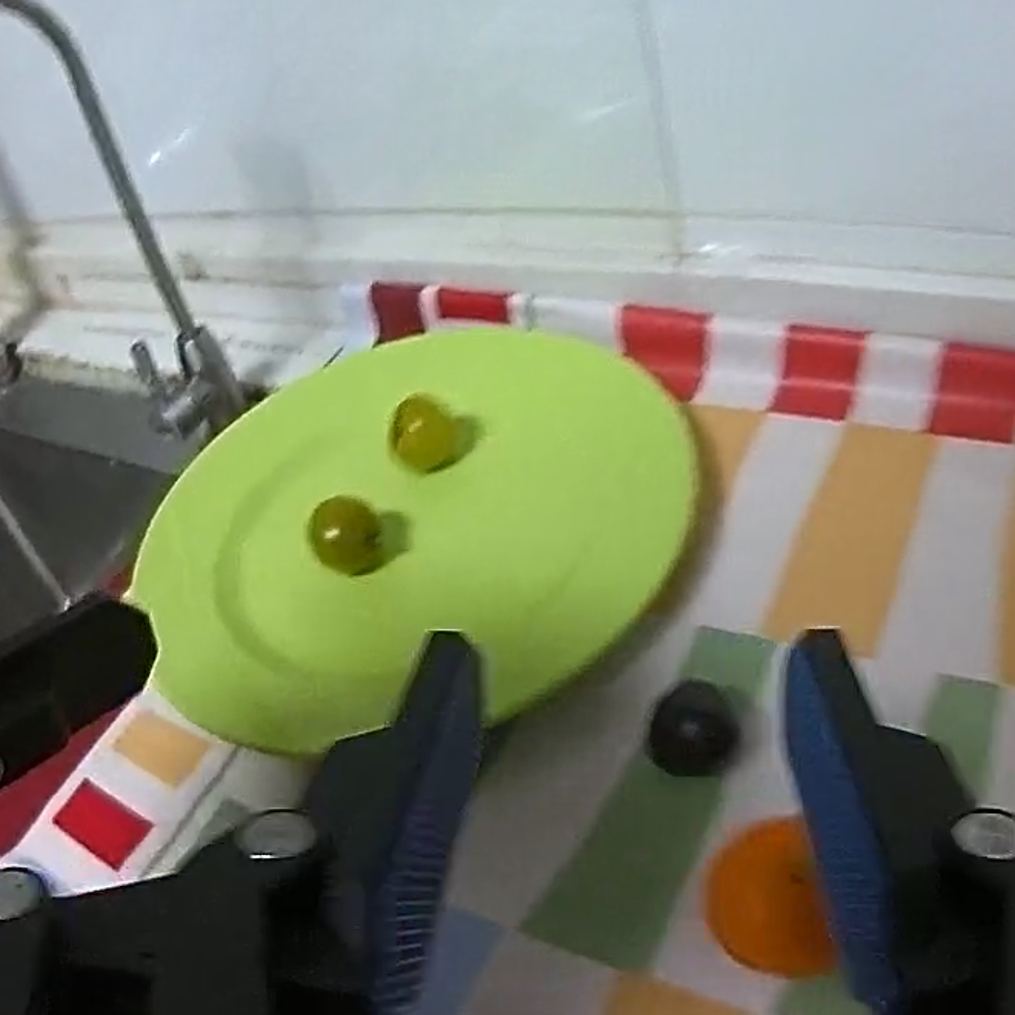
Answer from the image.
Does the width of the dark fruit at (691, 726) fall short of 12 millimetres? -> No.
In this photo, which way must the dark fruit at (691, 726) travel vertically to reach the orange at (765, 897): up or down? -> down
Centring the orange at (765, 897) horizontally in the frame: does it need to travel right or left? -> left
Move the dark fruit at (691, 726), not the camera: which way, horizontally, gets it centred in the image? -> left
